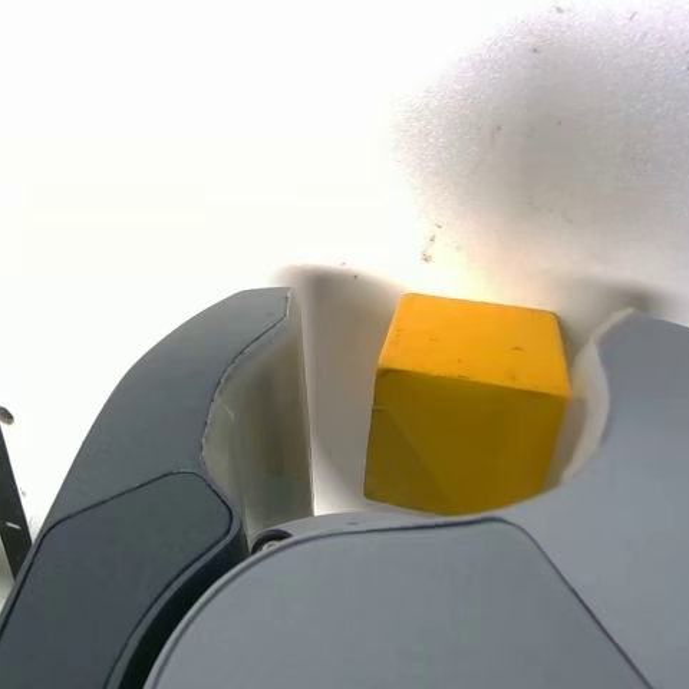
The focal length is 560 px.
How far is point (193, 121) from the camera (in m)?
0.149
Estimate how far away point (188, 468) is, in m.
0.077
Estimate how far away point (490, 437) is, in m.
0.117
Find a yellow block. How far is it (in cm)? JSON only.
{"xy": [471, 394], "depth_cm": 11.5}
